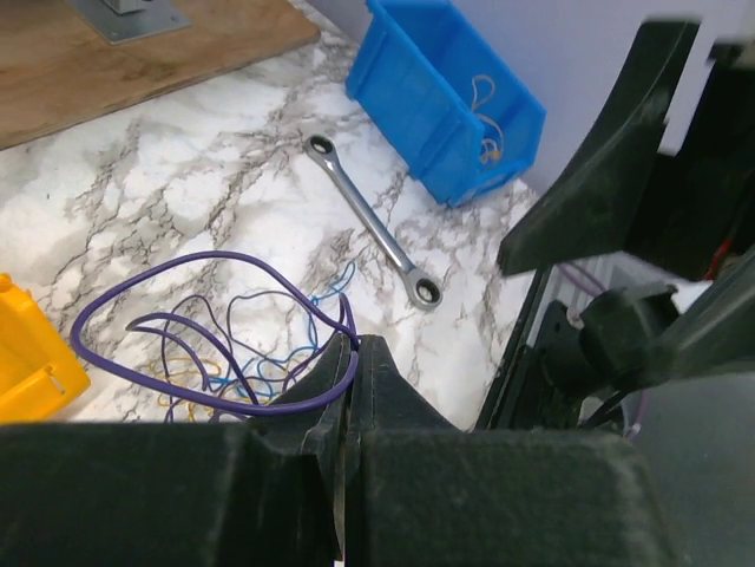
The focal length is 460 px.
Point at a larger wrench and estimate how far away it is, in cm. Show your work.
Location: (426, 295)
Edges: (309, 138), (435, 307)
Size in the image = √((435 - 309)² + (307 - 138)²) = 211 px
Real size ≈ 23.3 cm
Depth = focal length × real size / size in the image = 460 × 23.3 / 211 = 50.8 cm
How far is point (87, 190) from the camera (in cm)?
37.1
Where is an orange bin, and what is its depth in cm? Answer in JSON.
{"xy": [43, 377], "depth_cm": 25.8}
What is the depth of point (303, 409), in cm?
8.6
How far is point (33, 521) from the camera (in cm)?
2.9
